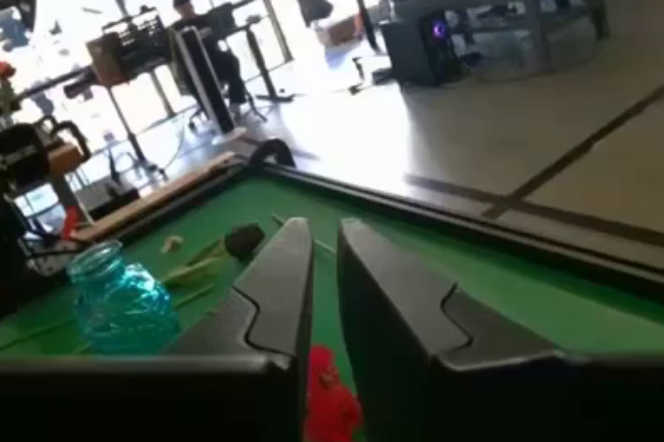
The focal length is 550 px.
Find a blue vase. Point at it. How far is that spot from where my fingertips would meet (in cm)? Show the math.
Where the fingertips would meet: pixel (334, 248), depth ≈ 10.9 cm
Blue vase: pixel (126, 317), depth ≈ 40.4 cm
Ahead = object depth - fingertip depth = 40.4 - 10.9 = 29.5 cm
Right of the fingertips ≈ -12.5 cm
Down from the fingertips ≈ 10.2 cm
Distance = √(ahead² + right² + down²) = √(29.5² + (-12.5)² + 10.2²) = 33.6 cm
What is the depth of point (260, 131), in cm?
413.2
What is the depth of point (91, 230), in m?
0.815
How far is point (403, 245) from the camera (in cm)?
52.1
